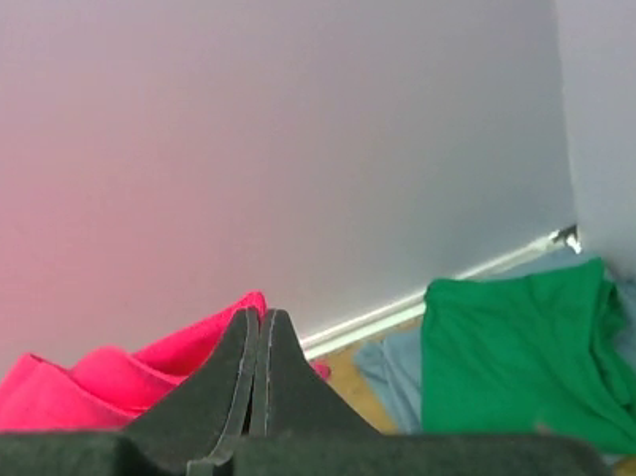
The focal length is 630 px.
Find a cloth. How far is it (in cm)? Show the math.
Location: (522, 357)
Edge pixels: (422, 356), (620, 356)
Size in pixels = 620 - 422 = 198 px
Physical size ≈ 18.5 cm
Distance from the camera = focal length × physical size / size in pixels = 630 × 18.5 / 198 = 58.9 cm
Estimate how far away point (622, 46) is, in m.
0.47
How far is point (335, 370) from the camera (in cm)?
75.7
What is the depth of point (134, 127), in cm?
55.6
